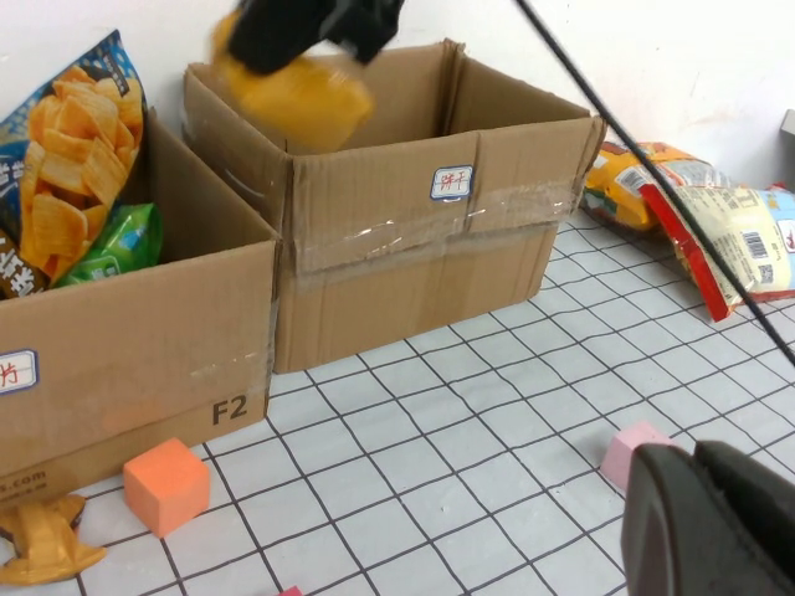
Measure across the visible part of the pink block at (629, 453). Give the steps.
Real span ~ 4.8 cm
Edges: (606, 476), (655, 429)
Span in pixels = sqrt((655 - 606)**2 + (476 - 429)**2) = 68 px
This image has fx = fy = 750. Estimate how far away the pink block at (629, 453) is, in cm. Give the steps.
Distance from the camera = focal length * real span / span in pixels = 750 * 4.8 / 68 = 52.9 cm
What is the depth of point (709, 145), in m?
1.057
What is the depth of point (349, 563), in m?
0.448
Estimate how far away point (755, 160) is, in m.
1.146
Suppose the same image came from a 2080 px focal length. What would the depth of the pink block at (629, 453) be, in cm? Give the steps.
Distance from the camera = focal length * real span / span in pixels = 2080 * 4.8 / 68 = 146.8 cm
